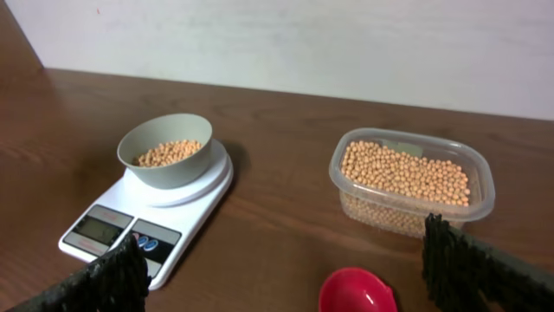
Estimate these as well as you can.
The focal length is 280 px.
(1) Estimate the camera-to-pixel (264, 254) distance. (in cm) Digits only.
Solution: 31
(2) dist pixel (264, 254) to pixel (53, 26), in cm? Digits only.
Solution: 90
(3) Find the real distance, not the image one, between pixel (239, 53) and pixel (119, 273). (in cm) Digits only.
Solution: 59
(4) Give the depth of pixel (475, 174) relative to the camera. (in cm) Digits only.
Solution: 30
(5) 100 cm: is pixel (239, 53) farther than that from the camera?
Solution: nope
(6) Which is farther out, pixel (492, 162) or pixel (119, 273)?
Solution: pixel (492, 162)
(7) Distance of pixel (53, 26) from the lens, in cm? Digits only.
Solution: 78
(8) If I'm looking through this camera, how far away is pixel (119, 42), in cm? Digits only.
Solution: 72
